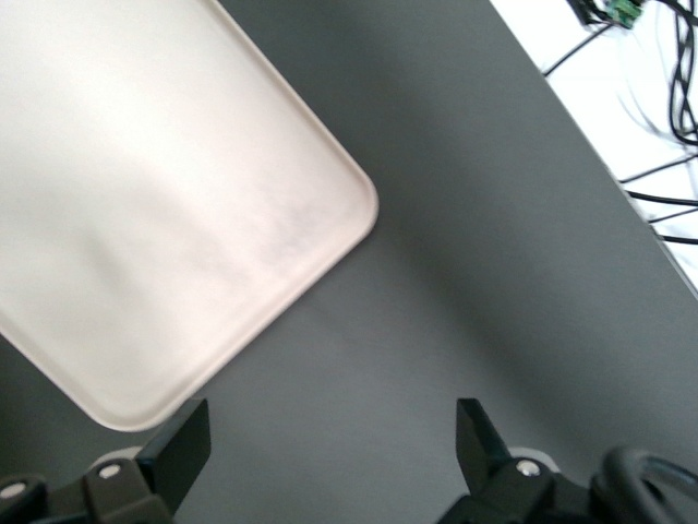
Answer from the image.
How far into the scene is the point at [315, 93], counting from the camera? Measure in inches. Return JSON. Answer: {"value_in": 13.3}
How far into the scene is the point at [594, 95], counting from the camera? Measure in inches. Return JSON. Answer: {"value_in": 15.2}
How far into the scene is the point at [257, 193], counting from the camera? Measure in inches. Return JSON. Answer: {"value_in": 13.0}
How far into the scene is the point at [170, 345], counting from the camera? Measure in inches. Return JSON. Answer: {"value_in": 12.6}
How far into the scene is the point at [515, 376], counting from the camera? Measure in inches. Return JSON. Answer: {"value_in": 14.7}
How far into the scene is the point at [251, 219], counting from the camera? Measure in inches. Return JSON. Answer: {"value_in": 13.0}
Find the depth of the point at [71, 265]. Measure in inches. Return JSON. Answer: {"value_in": 12.0}
